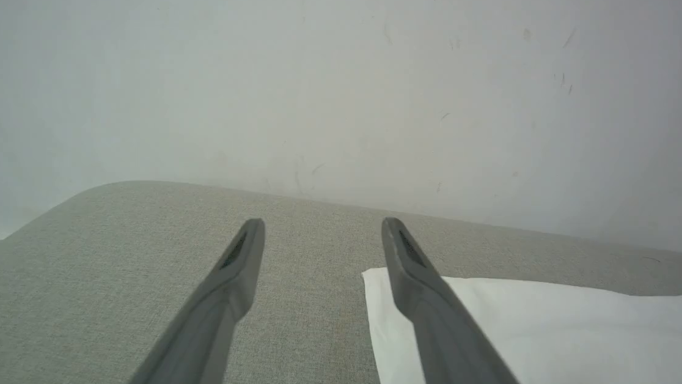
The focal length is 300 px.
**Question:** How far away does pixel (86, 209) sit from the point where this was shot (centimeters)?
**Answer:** 36.0

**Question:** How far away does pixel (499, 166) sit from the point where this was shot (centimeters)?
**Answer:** 53.5

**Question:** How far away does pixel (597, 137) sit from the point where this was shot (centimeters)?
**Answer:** 50.0

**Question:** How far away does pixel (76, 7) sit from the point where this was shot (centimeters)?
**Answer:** 44.5

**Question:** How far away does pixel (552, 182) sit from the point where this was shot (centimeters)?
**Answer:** 54.2

